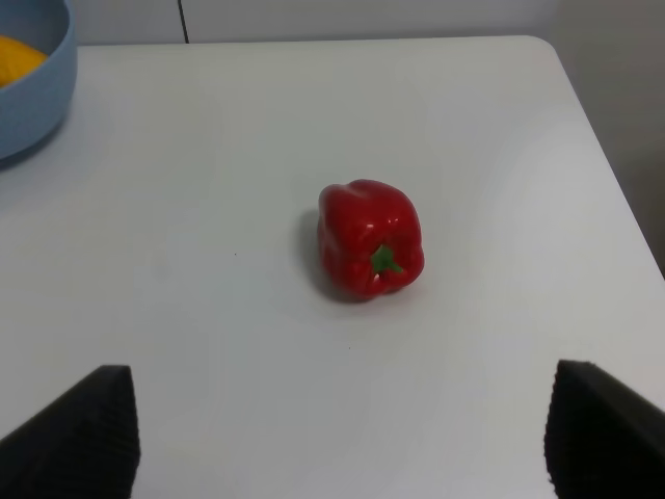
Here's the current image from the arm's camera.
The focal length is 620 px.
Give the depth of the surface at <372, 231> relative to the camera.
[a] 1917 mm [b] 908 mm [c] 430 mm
c

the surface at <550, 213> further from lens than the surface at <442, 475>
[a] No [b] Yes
b

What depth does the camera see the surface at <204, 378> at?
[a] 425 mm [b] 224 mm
a

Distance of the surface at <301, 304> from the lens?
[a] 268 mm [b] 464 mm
b

